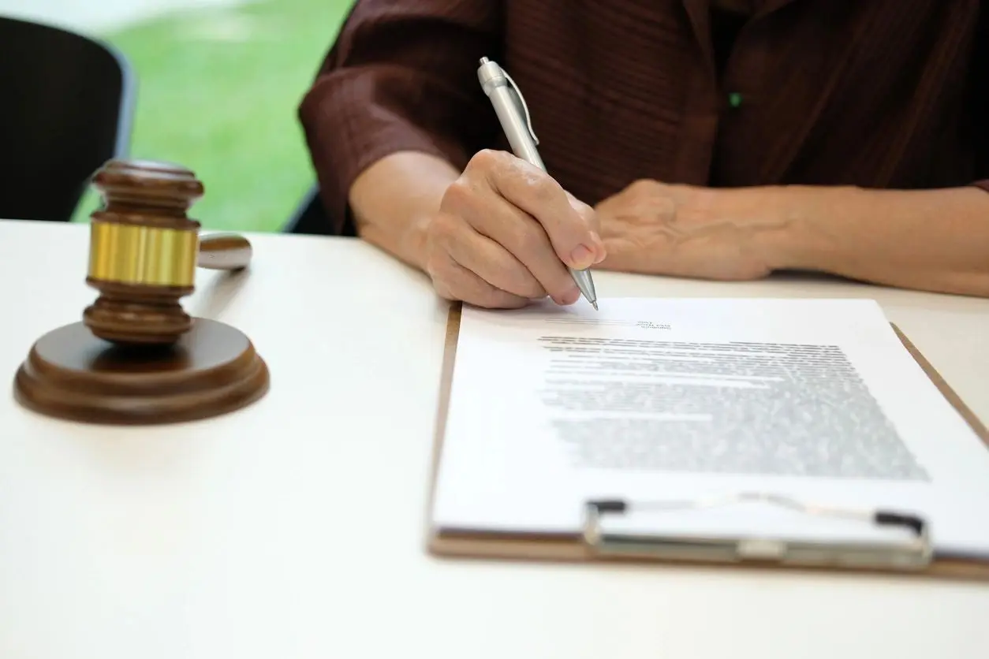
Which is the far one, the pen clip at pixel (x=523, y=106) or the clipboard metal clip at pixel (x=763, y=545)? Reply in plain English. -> The pen clip lies farther out.
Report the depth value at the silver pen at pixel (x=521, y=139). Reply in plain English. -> It's roughly 74.7 cm from the lens.
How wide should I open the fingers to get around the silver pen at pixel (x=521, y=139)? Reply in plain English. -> It's about 1.3 cm across.
